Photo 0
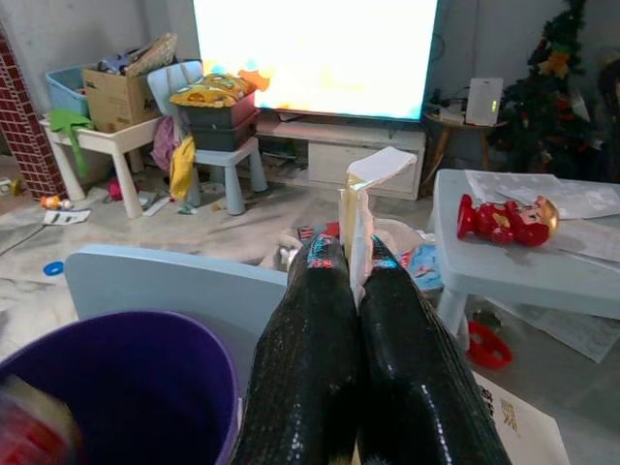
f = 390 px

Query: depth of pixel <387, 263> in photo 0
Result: 2.9 inches
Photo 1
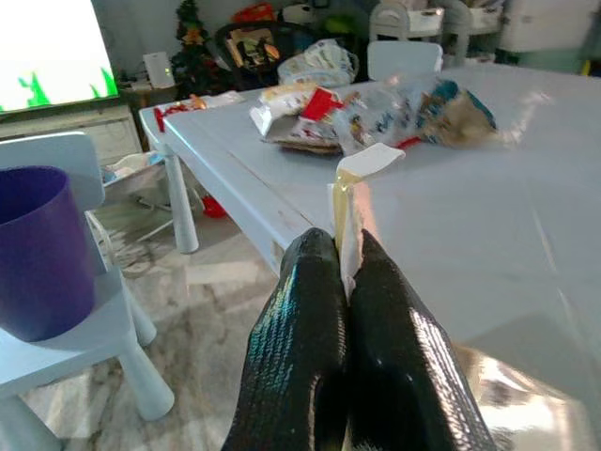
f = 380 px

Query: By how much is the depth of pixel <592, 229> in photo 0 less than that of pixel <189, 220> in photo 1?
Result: 22.8 inches
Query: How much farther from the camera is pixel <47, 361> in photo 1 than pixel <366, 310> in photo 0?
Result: 28.4 inches
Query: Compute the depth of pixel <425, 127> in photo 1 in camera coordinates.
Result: 16.7 inches
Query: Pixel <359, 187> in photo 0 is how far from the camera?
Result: 3.4 inches
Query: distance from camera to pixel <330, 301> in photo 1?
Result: 2.5 inches
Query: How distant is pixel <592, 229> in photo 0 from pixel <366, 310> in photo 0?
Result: 39.9 inches
